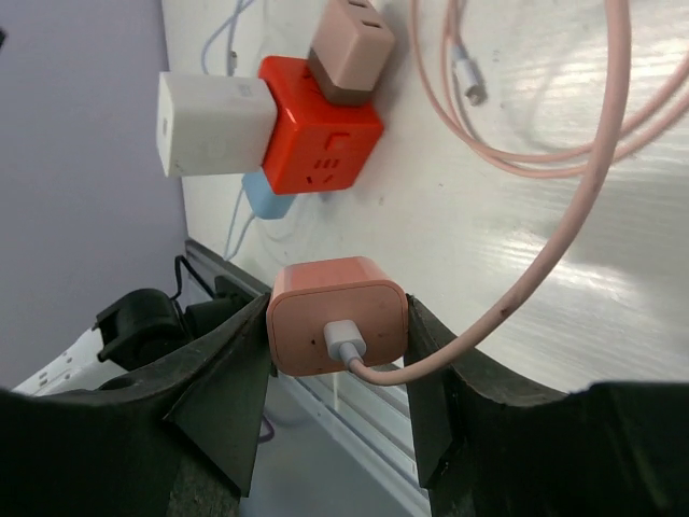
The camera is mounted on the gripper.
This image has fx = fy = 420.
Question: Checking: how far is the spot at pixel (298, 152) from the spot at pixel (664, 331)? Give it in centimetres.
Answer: It's about 18.9 cm.

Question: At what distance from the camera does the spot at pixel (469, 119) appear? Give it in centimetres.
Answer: Its depth is about 20.1 cm.

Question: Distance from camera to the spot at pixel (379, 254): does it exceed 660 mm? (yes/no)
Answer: No

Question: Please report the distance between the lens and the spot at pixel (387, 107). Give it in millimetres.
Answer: It's roughly 250 mm from the lens.

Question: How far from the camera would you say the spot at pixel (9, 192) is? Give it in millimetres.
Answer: Looks like 603 mm.

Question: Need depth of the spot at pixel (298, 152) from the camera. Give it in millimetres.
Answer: Close to 241 mm.

